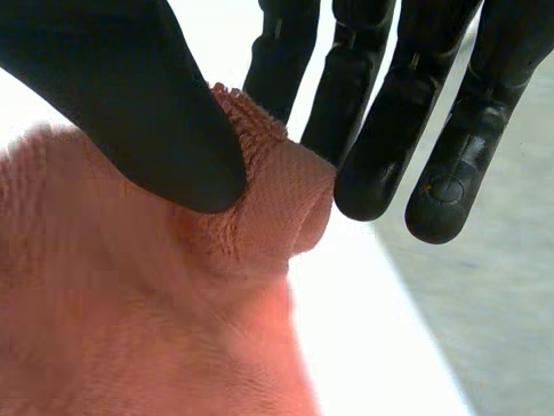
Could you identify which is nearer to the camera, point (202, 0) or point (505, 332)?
point (505, 332)

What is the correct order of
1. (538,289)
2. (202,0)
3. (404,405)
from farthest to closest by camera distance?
(202,0)
(538,289)
(404,405)

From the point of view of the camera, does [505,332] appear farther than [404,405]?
Yes

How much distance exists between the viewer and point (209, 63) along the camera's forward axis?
695 mm

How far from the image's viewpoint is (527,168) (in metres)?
0.645

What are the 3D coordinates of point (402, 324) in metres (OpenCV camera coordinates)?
(0.168, 0.155, 0.587)

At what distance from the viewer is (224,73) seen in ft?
2.335

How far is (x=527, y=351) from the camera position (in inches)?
21.53

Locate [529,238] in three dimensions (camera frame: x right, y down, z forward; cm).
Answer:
(34.9, 4.2, 60.2)

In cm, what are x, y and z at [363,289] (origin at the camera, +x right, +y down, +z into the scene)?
(11.0, 10.4, 56.2)

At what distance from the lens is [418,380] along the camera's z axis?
0.508m

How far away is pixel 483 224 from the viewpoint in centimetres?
65.2

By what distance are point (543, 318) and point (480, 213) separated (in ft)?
0.583

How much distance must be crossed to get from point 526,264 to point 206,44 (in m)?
0.566

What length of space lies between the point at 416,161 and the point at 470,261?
0.685 feet

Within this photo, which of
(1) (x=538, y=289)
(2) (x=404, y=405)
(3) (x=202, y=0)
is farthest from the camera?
(3) (x=202, y=0)

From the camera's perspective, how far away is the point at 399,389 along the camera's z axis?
45.6 centimetres

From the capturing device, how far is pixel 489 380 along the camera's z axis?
56.1 cm

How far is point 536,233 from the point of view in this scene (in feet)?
1.965

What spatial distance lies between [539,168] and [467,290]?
0.205m

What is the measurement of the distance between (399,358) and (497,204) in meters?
0.295

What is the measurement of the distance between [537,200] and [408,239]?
197 millimetres
